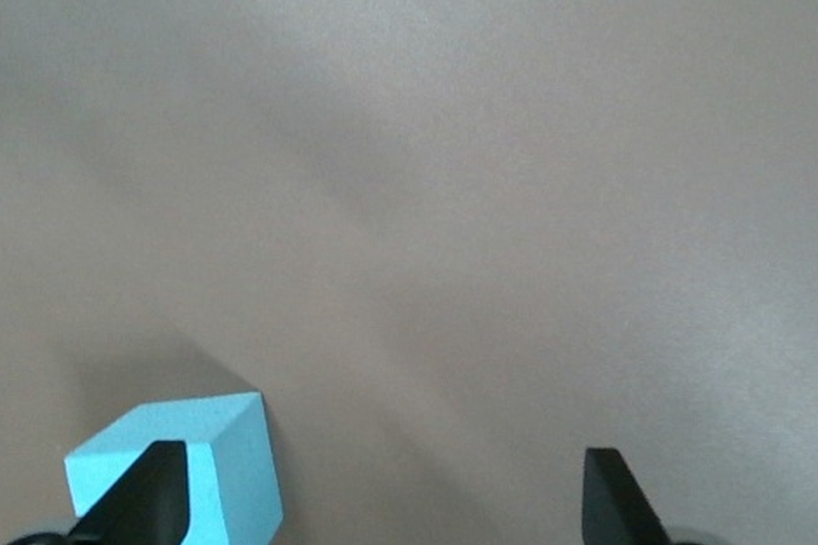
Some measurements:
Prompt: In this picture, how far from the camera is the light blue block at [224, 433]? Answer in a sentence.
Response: Measured from the camera, the light blue block at [224, 433] is 26 centimeters away.

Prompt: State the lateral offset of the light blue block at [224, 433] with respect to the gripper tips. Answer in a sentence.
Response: The side-to-side move that centers the gripper on the light blue block at [224, 433] is 7 centimeters to the left.

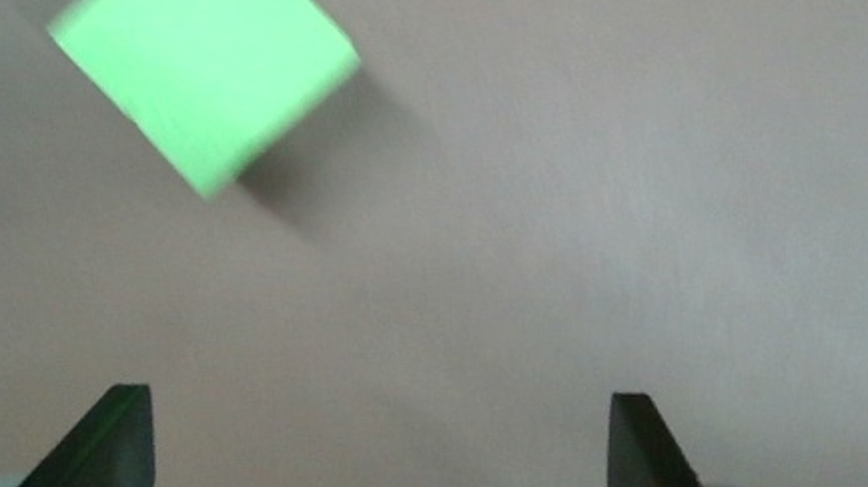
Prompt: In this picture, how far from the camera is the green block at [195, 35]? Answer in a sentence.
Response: Measured from the camera, the green block at [195, 35] is 21 centimeters away.

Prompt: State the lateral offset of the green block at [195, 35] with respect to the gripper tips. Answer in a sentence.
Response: The side-to-side move that centers the gripper on the green block at [195, 35] is 5 centimeters to the left.

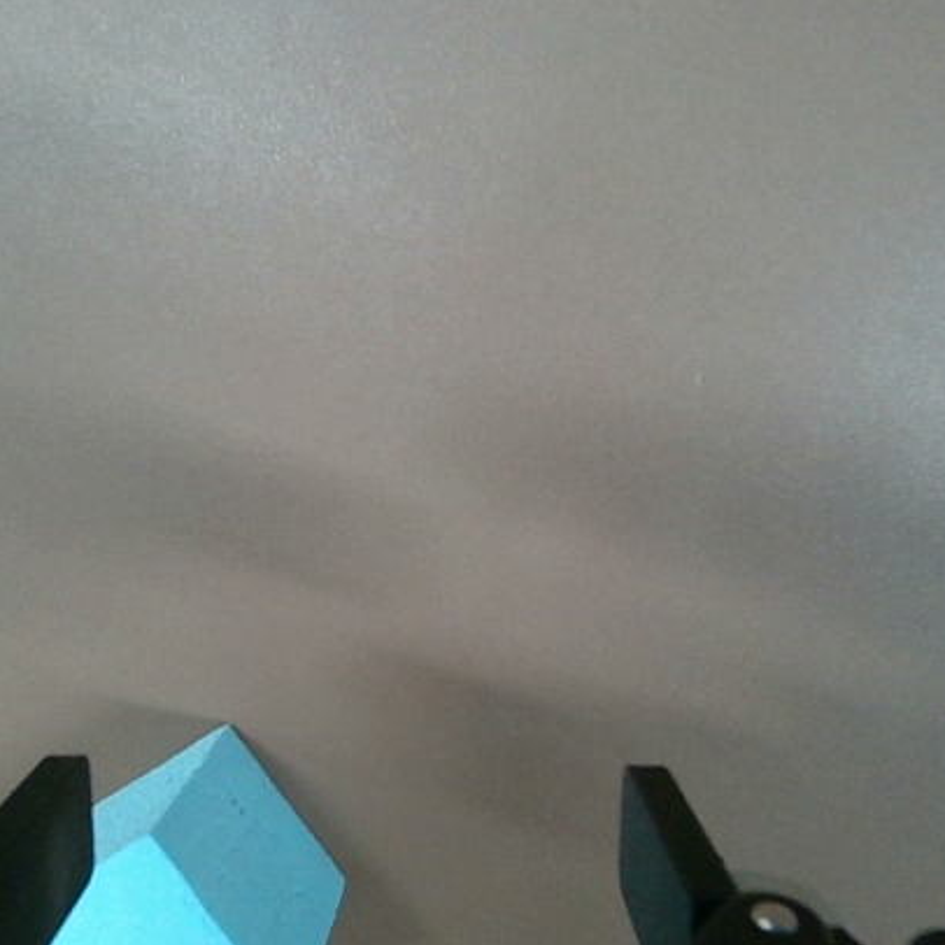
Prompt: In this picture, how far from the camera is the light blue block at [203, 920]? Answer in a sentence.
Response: Measured from the camera, the light blue block at [203, 920] is 21 centimeters away.

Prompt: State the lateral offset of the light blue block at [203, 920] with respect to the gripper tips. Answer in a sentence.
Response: The side-to-side move that centers the gripper on the light blue block at [203, 920] is 4 centimeters to the left.

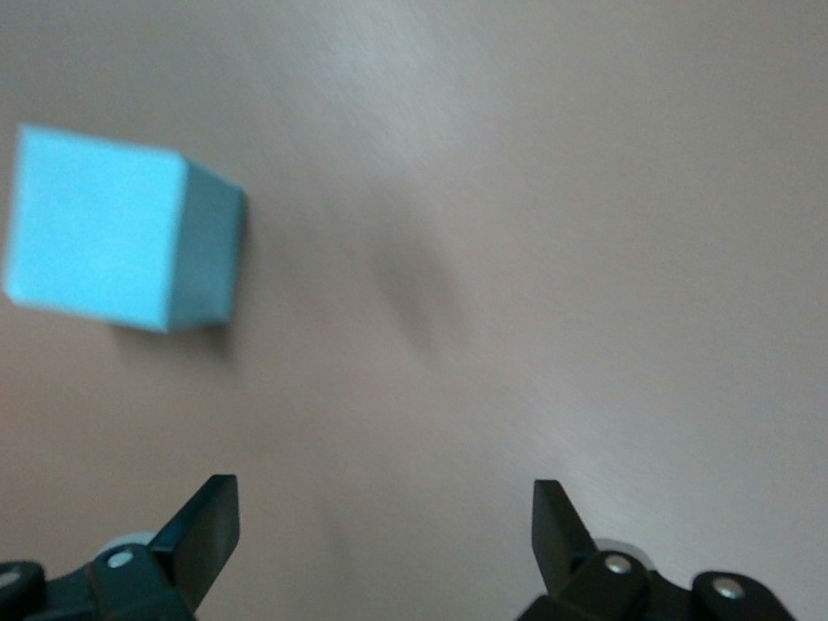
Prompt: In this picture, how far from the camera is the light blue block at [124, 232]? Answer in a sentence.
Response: Measured from the camera, the light blue block at [124, 232] is 18 centimeters away.

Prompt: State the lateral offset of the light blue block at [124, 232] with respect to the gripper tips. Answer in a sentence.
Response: The side-to-side move that centers the gripper on the light blue block at [124, 232] is 9 centimeters to the left.

